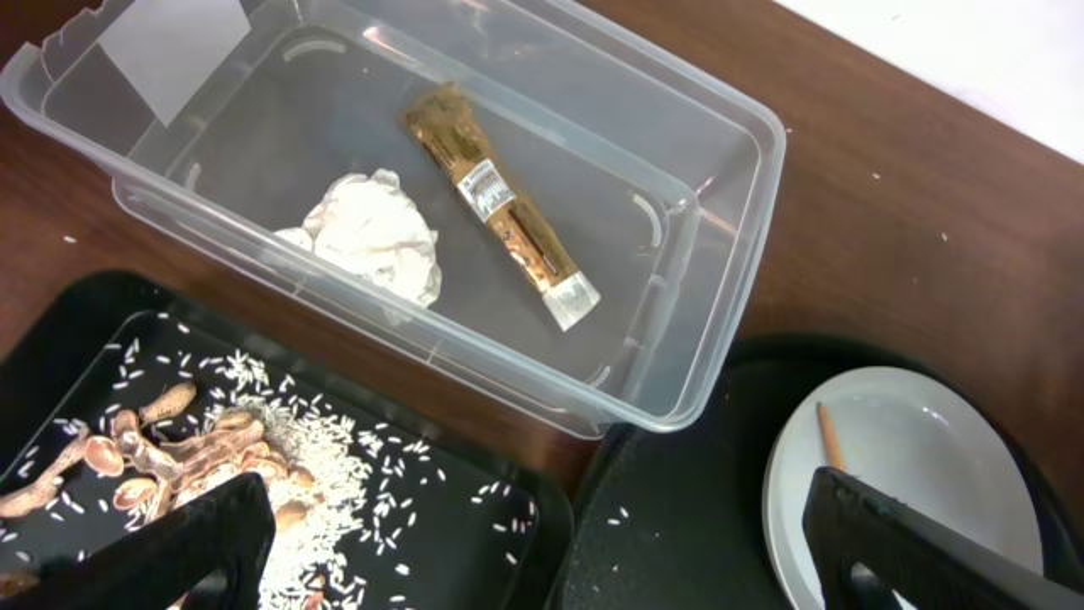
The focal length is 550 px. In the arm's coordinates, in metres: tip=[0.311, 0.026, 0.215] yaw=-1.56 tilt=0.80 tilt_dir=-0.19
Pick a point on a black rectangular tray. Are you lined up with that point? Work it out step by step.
Black rectangular tray: at (114, 310)
Where the gripper would land if lowered vertically: (459, 491)
Error right in the image ~ -0.185 m
Error up in the image ~ 0.087 m
Image right, in the arm's axes = (cos(yaw), sin(yaw)) = (cos(-1.56), sin(-1.56)) = (0.011, -1.000)
Image up, in the arm's axes = (-sin(yaw), cos(yaw)) = (1.000, 0.011)
Move = error right * image right + error up * image up = -0.185 * (0.011, -1.000) + 0.087 * (1.000, 0.011) = (0.085, 0.186) m
New position = tip + move = (0.311, 0.026) + (0.085, 0.186) = (0.396, 0.212) m
Distance to move = sqrt(0.085**2 + 0.186**2) = 0.205 m
Lined up (within 0.02 m)? 0.205 >= 0.02, so no
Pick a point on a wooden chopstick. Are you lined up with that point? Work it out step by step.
Wooden chopstick: at (822, 409)
Where the gripper would land if lowered vertically: (459, 491)
Error right in the image ~ 0.227 m
Error up in the image ~ 0.052 m
Image right, in the arm's axes = (cos(yaw), sin(yaw)) = (cos(-1.56), sin(-1.56)) = (0.011, -1.000)
Image up, in the arm's axes = (-sin(yaw), cos(yaw)) = (1.000, 0.011)
Move = error right * image right + error up * image up = 0.227 * (0.011, -1.000) + 0.052 * (1.000, 0.011) = (0.054, -0.226) m
New position = tip + move = (0.311, 0.026) + (0.054, -0.226) = (0.365, -0.200) m
Distance to move = sqrt(0.054**2 + (-0.226)**2) = 0.232 m
Lined up (within 0.02 m)? 0.232 >= 0.02, so no
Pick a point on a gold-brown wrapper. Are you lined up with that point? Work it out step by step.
Gold-brown wrapper: at (442, 124)
Where the gripper would land if lowered vertically: (459, 491)
Error right in the image ~ -0.024 m
Error up in the image ~ 0.214 m
Image right, in the arm's axes = (cos(yaw), sin(yaw)) = (cos(-1.56), sin(-1.56)) = (0.011, -1.000)
Image up, in the arm's axes = (-sin(yaw), cos(yaw)) = (1.000, 0.011)
Move = error right * image right + error up * image up = -0.024 * (0.011, -1.000) + 0.214 * (1.000, 0.011) = (0.214, 0.026) m
New position = tip + move = (0.311, 0.026) + (0.214, 0.026) = (0.525, 0.052) m
Distance to move = sqrt(0.214**2 + 0.026**2) = 0.216 m
Lined up (within 0.02 m)? 0.216 >= 0.02, so no
